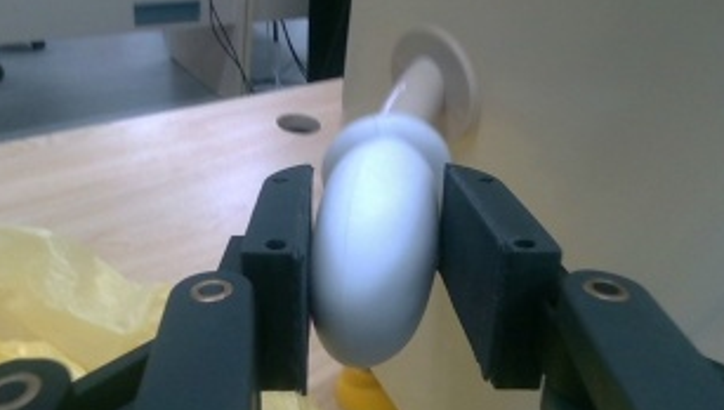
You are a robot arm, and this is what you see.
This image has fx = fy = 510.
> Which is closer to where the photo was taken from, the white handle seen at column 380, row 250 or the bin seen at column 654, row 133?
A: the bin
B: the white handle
B
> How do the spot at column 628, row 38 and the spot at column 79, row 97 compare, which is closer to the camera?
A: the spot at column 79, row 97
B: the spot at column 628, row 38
B
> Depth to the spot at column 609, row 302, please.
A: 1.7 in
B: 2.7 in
B
